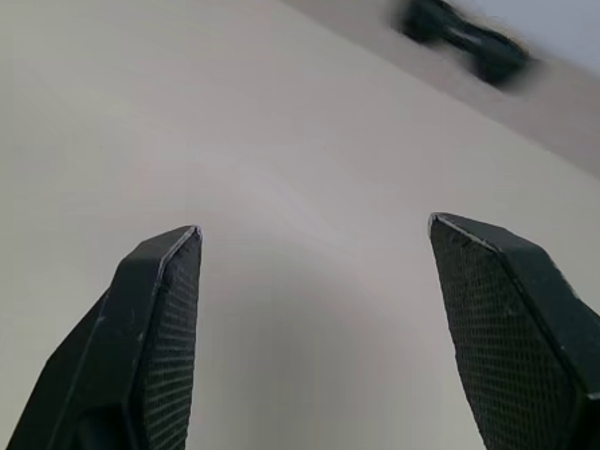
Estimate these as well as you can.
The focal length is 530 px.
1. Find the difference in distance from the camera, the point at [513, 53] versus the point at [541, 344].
Just about 43.2 centimeters.
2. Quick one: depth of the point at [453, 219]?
9.7 centimeters.
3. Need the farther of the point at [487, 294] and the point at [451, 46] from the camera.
The point at [451, 46] is deeper.
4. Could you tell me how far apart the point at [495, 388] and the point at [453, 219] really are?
~3.2 centimeters
